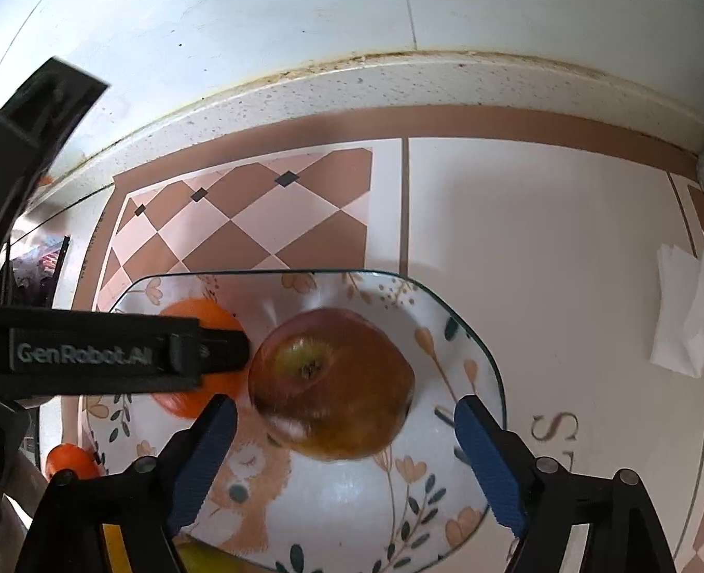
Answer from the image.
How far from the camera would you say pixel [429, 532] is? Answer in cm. Pixel [429, 532] lies at roughly 11.1 centimetres from the camera.
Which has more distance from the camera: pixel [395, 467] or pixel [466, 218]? Measured from the camera, the farther of pixel [466, 218] and pixel [395, 467] is pixel [466, 218].
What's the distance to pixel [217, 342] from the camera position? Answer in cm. The picture puts pixel [217, 342] at a depth of 11.2 centimetres.
